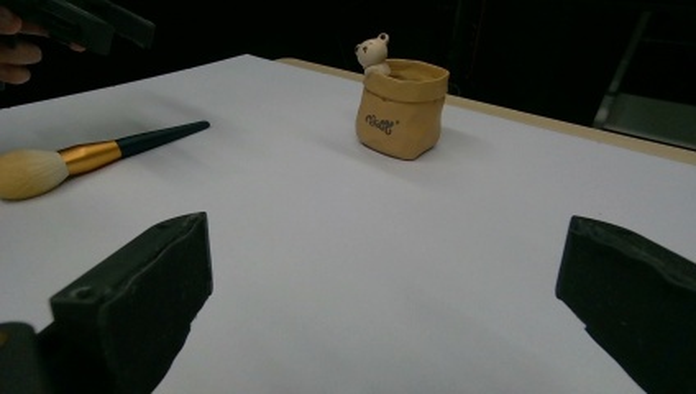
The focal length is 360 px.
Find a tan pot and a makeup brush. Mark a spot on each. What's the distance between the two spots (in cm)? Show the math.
Tan pot: pixel (402, 102), depth ~ 31.5 cm
Makeup brush: pixel (35, 169), depth ~ 28.9 cm
Gap in the image plane ~ 31.0 cm
Depth gap = 31.5 - 28.9 = 2.6 cm
Distance = sqrt(gap in the image plane**2 + depth gap**2) = sqrt(31.0**2 + 2.6**2) = 31.1 cm
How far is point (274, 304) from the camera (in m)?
0.207
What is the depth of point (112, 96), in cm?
50.3
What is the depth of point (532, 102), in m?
1.438
